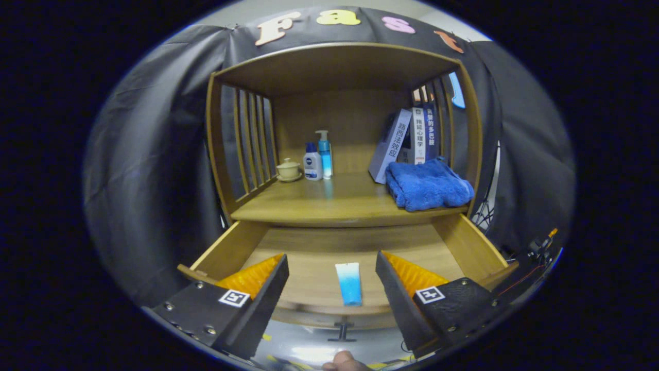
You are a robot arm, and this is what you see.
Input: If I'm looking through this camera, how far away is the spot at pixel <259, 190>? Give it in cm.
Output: ~46.6 centimetres.
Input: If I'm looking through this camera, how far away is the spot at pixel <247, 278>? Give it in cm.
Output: ~9.3 centimetres.
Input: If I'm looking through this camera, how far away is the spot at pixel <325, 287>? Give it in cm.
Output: ~26.8 centimetres.
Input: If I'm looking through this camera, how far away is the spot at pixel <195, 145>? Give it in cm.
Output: ~52.8 centimetres.
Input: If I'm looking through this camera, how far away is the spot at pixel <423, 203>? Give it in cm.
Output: ~28.2 centimetres.
